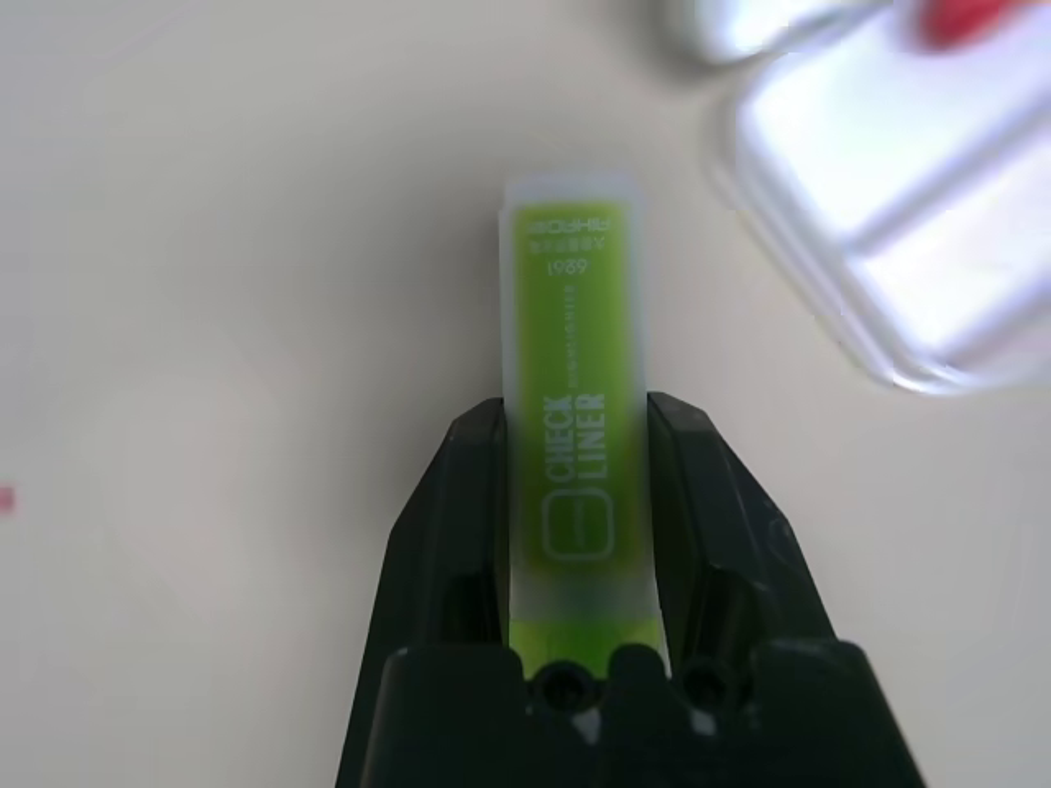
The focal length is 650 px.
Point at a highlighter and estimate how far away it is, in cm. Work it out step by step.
Position in the image: (569, 361)
Endpoints: (509, 432), (646, 422)
Size in the image = sqrt((646 - 509)^2 + (432 - 422)^2) = 137 px
Physical size ≈ 2.4 cm
Distance from the camera = focal length * physical size / size in the image = 650 * 2.4 / 137 = 11.4 cm
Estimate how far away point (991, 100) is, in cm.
15.9
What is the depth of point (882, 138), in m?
0.159
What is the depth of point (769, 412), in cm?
15.9
